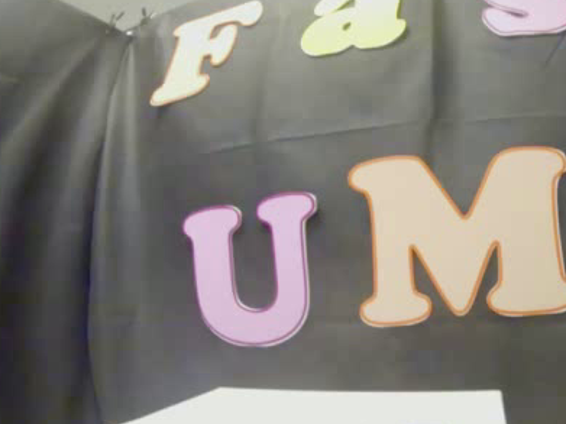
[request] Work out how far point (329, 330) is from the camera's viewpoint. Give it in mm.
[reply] 765 mm
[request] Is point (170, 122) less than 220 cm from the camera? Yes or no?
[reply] yes
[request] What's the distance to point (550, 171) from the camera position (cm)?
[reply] 67.3 cm
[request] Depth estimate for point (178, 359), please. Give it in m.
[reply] 0.880 m
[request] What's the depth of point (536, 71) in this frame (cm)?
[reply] 71.7 cm
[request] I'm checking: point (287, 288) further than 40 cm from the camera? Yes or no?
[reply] yes
